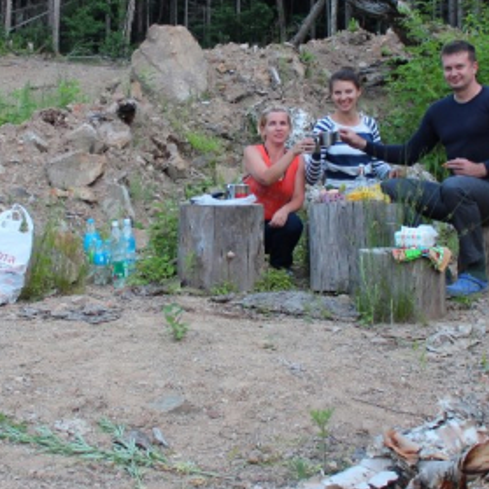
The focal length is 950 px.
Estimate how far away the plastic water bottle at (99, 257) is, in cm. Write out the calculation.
Edges: (99, 230), (96, 285)
Physical size ≈ 37.0 cm
Size in the image = √((99 − 96)² + (285 − 230)²) = 55 px
Depth = focal length × physical size ÷ size in the image = 950 × 37.0 ÷ 55 = 639.1 cm
